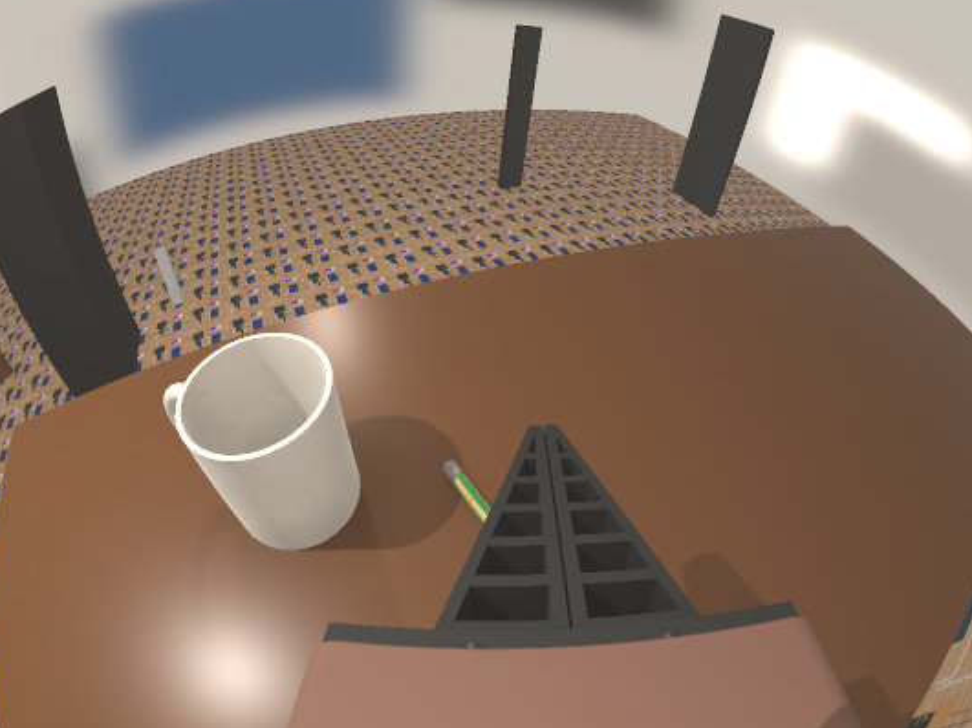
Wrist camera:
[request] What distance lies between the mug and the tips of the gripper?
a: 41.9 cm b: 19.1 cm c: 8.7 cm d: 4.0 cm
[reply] b
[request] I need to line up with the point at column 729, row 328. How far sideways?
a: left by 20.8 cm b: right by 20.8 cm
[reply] b
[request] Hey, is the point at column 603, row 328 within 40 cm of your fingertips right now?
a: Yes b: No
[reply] a
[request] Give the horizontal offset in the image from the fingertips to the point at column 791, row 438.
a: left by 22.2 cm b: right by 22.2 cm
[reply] b
